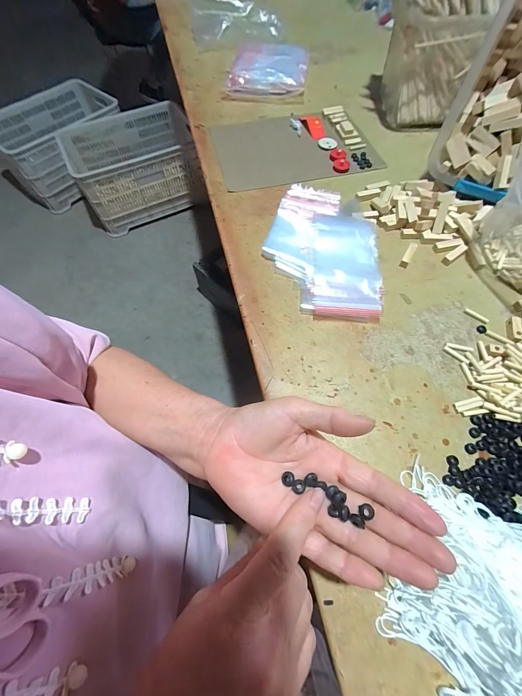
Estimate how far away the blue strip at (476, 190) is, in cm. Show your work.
Endpoints: (454, 186), (501, 199)
Actual span ≈ 7.3 cm
Apparent span = √((501 − 454)² + (199 − 186)²) = 49 px
Focal length ≈ 280 px
Depth = focal length × actual span ÷ apparent span = 280 × 7.3 ÷ 49 = 41.7 cm
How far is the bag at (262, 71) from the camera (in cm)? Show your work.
Endpoints: (228, 71), (307, 71)
Actual span ≈ 18.8 cm
Apparent span = 307 − 228 = 79 px
Depth = focal length × actual span ÷ apparent span = 280 × 18.8 ÷ 79 = 66.6 cm
